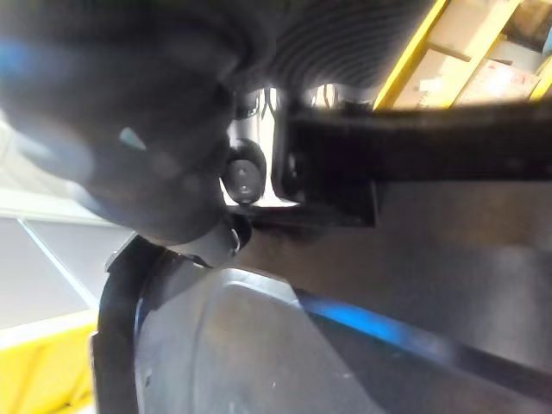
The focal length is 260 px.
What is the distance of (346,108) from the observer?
3.24 inches

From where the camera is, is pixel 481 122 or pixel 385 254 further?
pixel 385 254

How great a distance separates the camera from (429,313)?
0.293ft

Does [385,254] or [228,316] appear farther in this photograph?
[228,316]

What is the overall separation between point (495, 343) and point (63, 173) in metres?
0.124

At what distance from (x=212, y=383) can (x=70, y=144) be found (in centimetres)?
14.7

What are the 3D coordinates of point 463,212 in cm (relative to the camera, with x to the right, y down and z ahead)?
(7.0, -0.1, 9.2)

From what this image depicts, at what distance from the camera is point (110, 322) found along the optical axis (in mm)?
185

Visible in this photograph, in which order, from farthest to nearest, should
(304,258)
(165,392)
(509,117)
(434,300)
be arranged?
1. (165,392)
2. (304,258)
3. (434,300)
4. (509,117)

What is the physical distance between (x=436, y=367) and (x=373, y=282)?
0.107 feet

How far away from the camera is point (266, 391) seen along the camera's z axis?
126 millimetres

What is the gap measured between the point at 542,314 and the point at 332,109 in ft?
0.285

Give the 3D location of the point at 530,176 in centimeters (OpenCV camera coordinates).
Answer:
(8.1, -1.2, 7.9)

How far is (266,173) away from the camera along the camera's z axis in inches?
4.12

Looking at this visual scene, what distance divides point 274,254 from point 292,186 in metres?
0.038

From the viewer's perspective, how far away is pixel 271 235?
0.130 m

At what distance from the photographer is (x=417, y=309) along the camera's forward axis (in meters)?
0.092

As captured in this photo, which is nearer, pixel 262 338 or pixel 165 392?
pixel 262 338

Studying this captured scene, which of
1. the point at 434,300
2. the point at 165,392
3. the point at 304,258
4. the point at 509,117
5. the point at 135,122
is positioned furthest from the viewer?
the point at 165,392

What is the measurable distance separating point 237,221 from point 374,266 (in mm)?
60

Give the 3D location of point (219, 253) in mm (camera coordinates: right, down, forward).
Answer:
(-17, 13, 92)

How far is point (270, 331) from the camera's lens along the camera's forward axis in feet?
0.412

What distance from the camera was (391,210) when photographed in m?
0.105
